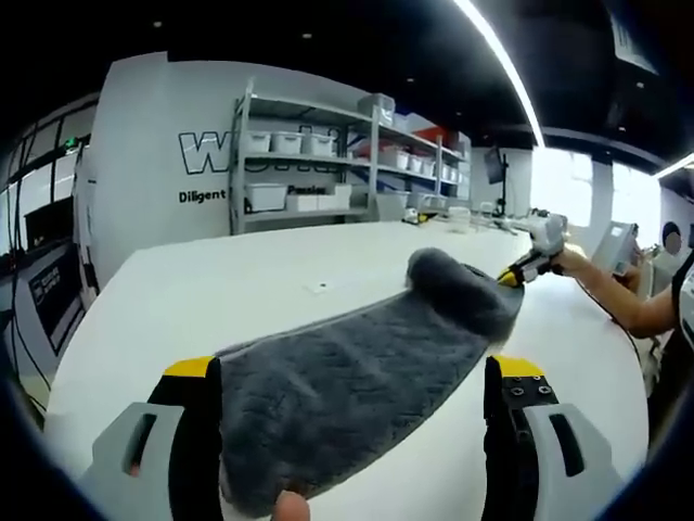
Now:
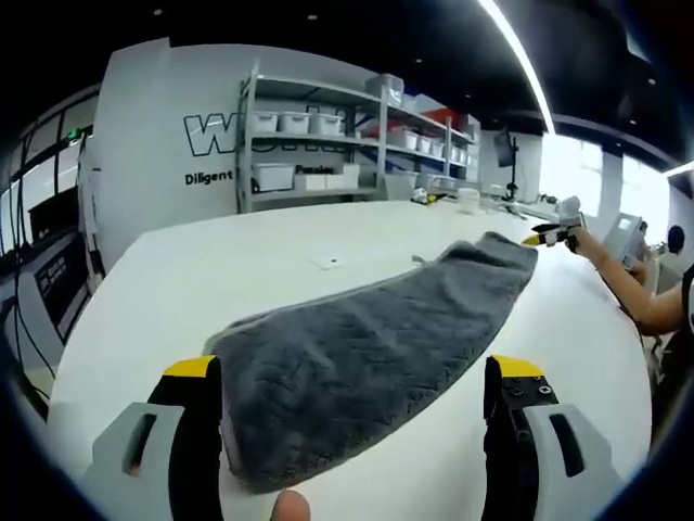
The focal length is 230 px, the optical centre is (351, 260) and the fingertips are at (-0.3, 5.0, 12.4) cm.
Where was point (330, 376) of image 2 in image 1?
[314, 405]
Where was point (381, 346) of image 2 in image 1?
[364, 375]
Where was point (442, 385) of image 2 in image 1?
[427, 411]
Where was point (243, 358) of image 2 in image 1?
[230, 388]
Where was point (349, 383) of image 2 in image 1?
[334, 412]
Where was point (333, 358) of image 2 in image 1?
[317, 388]
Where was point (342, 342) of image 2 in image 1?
[325, 371]
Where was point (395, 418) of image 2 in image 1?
[380, 445]
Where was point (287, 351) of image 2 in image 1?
[272, 381]
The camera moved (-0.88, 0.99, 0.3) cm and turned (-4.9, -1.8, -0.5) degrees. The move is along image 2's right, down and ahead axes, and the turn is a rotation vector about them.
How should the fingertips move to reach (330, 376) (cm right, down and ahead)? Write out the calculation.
Same point in image 1: (314, 405)
Lens distortion: too large to triangulate
Estimated depth ≈ 16.0 cm
Right of the camera ≈ -1.6 cm
Down from the camera ≈ 8.9 cm
From the fingertips = (right, down, depth) − fingertips = (-1.6, 8.9, 16.0) − (-0.3, 5.0, 12.4) = (-1.3, 3.9, 3.6) cm
Between the fingers? no
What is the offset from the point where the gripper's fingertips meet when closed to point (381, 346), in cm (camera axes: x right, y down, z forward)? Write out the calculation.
Same point in image 1: (364, 375)
Lens distortion: small
Without the rotation = (364, 375) rotated by (4.9, 1.8, 0.5) degrees = (370, 352)
Parallax in x = 370 − 381 = -11 px
Pixels from centre = 370 − 351 = 19 px
Depth = (focal length × move right − pixels from centre × move ahead) / parallax = (230 × (-0.88) − 19 × 0.3) / (-11) = (-202.4 − 5.7) / (-11) = -208.1 / (-11) = 18.9 cm
Right of the camera ≈ 2.6 cm
Down from the camera ≈ 7.5 cm
From the fingertips = (right, down, depth) − fingertips = (2.6, 7.5, 18.9) − (-0.3, 5.0, 12.4) = (2.9, 2.5, 6.5) cm
Between the fingers? no
